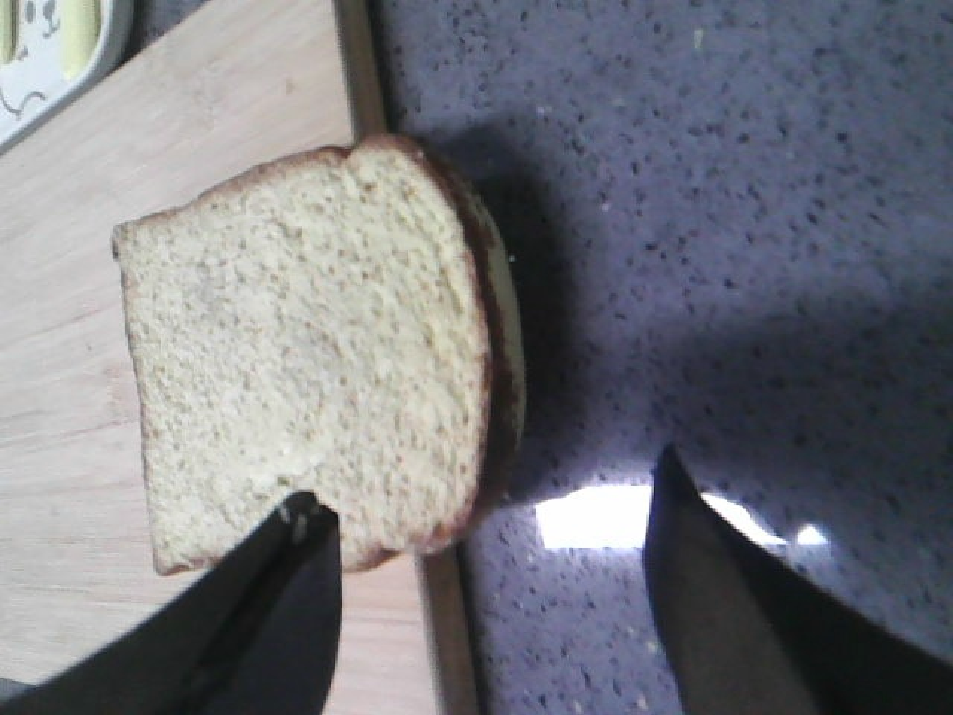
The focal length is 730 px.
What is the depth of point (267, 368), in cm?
20.8
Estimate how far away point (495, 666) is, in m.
0.205
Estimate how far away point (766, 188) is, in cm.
16.2
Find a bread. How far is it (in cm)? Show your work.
Position in the image: (322, 319)
Edges: (298, 155), (354, 570)
Apparent size = sqrt((354 - 298)^2 + (570 - 155)^2) = 419 px
Physical size: about 11.0 cm
Depth = focal length * physical size / apparent size = 730 * 11.0 / 419 = 19.2 cm
